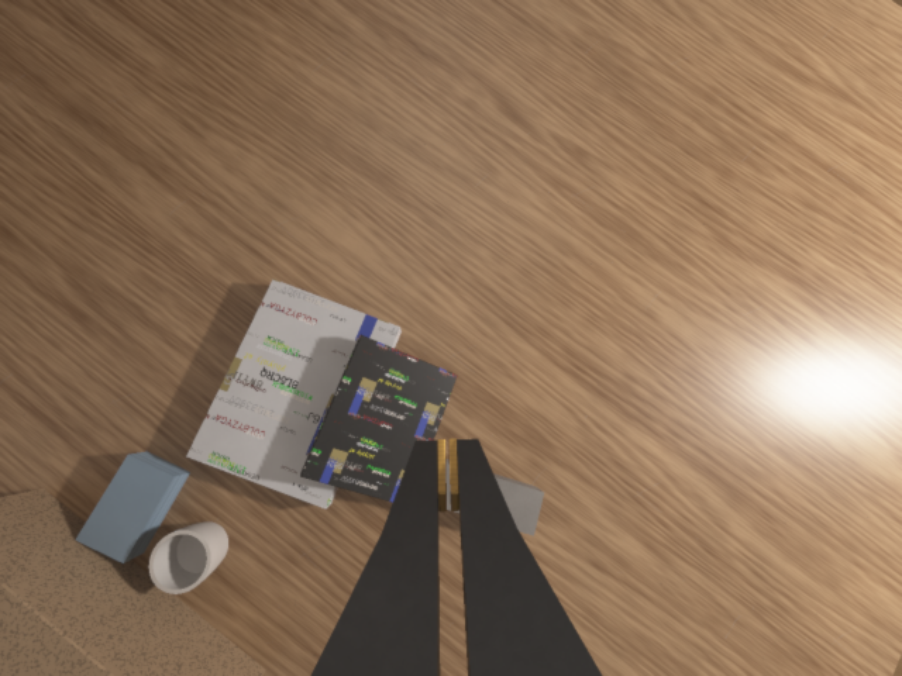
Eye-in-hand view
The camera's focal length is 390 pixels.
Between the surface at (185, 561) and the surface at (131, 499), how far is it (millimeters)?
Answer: 56
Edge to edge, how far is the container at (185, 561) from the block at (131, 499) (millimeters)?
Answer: 17
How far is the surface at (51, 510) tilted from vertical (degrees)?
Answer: 0
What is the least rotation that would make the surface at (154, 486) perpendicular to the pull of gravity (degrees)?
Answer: 0
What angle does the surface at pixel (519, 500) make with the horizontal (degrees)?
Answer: 0
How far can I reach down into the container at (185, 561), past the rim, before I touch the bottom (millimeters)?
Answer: 21
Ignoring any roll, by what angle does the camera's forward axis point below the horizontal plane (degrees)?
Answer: 79
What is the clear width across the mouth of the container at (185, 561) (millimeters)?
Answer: 33
